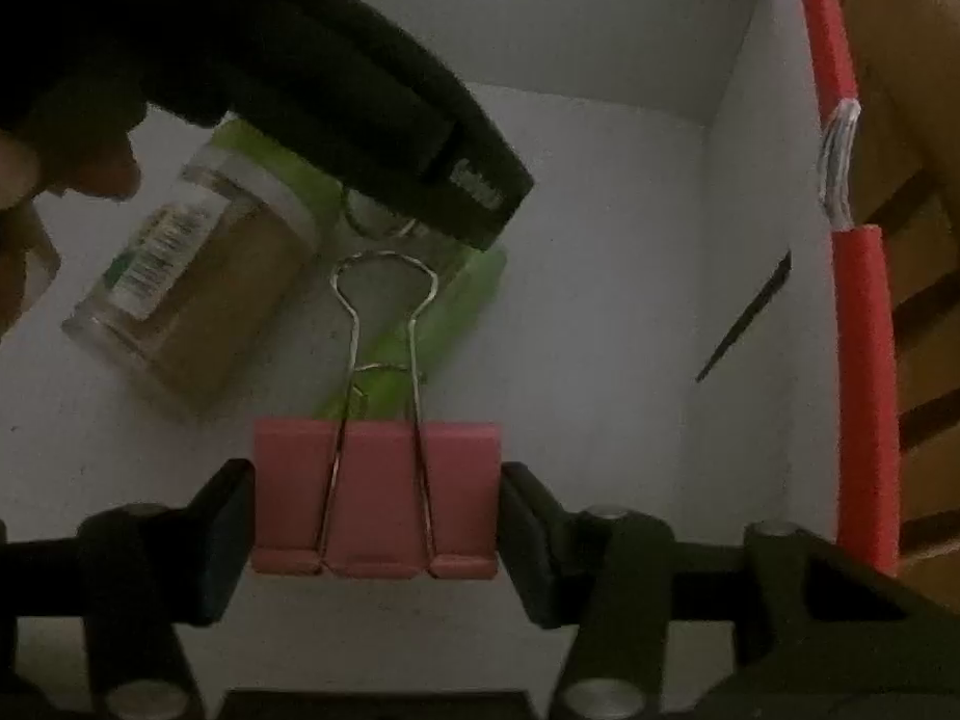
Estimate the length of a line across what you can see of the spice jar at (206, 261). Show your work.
Actual span ≈ 4.5 cm
Edges: (147, 217), (279, 316)
Span in the image = √((279 - 147)² + (316 - 217)²) = 165 px
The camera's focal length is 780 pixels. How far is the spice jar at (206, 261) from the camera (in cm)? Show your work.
Depth = focal length × actual span / span in the image = 780 × 4.5 / 165 = 21.3 cm
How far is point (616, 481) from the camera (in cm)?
20.2
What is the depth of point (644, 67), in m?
0.237
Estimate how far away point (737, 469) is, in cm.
15.3
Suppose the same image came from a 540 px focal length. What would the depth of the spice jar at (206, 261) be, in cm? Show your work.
Depth = focal length × actual span / span in the image = 540 × 4.5 / 165 = 14.7 cm
